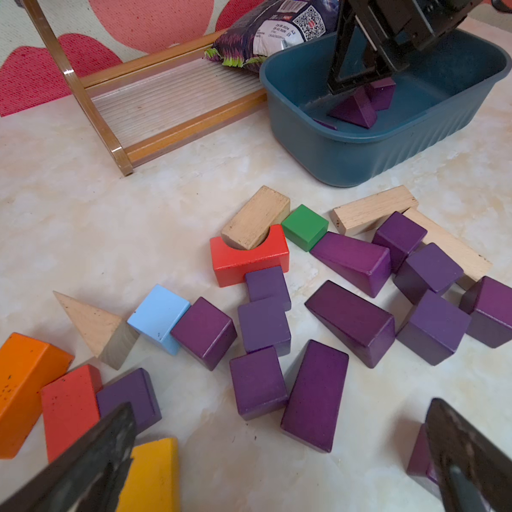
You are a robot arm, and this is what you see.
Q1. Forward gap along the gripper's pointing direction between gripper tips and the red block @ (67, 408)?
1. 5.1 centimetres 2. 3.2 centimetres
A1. 1.

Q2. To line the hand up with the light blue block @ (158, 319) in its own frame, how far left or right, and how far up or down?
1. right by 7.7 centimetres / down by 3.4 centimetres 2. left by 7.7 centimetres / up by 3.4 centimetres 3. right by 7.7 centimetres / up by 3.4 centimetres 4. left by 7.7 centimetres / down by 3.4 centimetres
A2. 4.

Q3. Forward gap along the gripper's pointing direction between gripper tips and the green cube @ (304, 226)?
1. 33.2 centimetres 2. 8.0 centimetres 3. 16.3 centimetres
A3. 3.

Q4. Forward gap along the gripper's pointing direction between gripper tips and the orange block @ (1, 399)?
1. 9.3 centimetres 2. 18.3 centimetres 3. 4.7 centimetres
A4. 3.

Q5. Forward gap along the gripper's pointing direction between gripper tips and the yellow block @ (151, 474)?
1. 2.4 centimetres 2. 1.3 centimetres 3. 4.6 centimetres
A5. 1.

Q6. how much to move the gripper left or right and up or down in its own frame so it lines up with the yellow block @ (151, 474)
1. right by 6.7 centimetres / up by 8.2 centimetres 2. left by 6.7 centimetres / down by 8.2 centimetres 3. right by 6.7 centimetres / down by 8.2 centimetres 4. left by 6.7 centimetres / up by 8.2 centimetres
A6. 2.

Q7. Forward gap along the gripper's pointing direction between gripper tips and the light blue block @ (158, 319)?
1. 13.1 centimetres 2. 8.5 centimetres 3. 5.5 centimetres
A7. 2.

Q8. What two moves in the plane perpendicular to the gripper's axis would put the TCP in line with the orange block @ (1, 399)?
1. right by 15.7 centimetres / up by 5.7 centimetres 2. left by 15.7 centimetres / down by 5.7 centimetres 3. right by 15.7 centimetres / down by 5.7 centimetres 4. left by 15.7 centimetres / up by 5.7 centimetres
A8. 2.

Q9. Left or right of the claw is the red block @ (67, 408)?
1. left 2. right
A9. 1.

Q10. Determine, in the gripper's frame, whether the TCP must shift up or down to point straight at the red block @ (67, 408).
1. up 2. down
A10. 2.

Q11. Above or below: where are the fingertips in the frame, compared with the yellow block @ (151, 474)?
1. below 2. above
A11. 2.

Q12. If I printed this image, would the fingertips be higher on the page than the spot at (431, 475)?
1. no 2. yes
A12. 2.

